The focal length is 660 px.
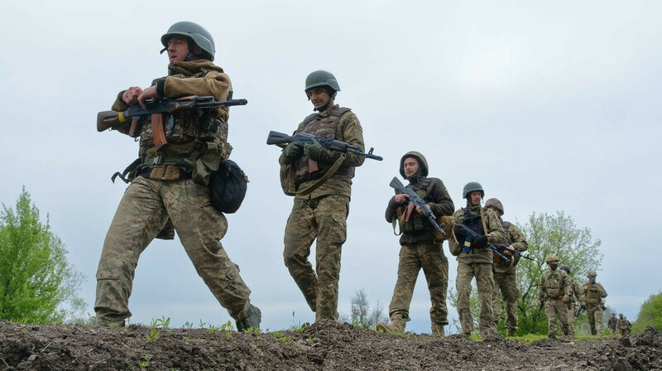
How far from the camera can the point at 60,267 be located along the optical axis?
26.5 meters

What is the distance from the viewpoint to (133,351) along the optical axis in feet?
12.5

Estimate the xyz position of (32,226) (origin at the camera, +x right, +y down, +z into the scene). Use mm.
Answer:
(-11236, 1543, 24938)

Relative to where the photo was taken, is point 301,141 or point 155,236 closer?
point 155,236

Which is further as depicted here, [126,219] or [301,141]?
[301,141]

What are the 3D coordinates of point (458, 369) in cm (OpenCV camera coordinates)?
(112, 162, 581)

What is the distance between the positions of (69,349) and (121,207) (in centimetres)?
216

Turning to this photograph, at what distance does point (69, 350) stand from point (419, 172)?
646 centimetres

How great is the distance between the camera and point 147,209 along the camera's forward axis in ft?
18.4

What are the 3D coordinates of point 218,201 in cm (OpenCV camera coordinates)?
(-97, 14, 569)

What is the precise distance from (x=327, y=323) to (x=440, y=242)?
9.75ft

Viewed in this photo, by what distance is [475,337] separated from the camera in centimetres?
1049

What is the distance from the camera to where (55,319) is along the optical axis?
25.6 m

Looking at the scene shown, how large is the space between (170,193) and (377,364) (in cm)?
225

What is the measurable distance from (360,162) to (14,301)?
19.8m

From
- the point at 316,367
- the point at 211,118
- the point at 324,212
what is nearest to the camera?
the point at 316,367

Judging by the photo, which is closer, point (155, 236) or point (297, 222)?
point (155, 236)

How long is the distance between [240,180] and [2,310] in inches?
812

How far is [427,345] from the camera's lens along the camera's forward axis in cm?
658

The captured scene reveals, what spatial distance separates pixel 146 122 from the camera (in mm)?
5922

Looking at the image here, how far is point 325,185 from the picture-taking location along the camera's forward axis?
7.10 metres

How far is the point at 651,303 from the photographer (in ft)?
124

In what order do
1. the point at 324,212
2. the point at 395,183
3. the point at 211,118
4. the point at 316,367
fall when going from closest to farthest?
1. the point at 316,367
2. the point at 211,118
3. the point at 324,212
4. the point at 395,183
